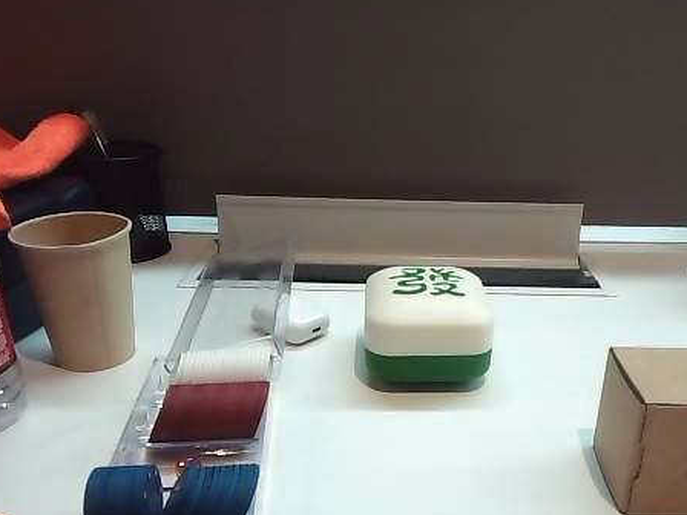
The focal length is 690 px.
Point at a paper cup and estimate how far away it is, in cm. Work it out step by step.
Pixel: (72, 252)
Opposite edges: (70, 214), (74, 370)
Size in the image = sqrt((74 - 70)**2 + (370 - 214)**2) = 156 px
Real size ~ 10.8 cm
Distance from the camera = focal length * real size / size in the image = 690 * 10.8 / 156 = 47.8 cm
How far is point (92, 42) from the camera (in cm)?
65.6
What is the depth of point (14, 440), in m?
0.411
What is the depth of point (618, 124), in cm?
70.2
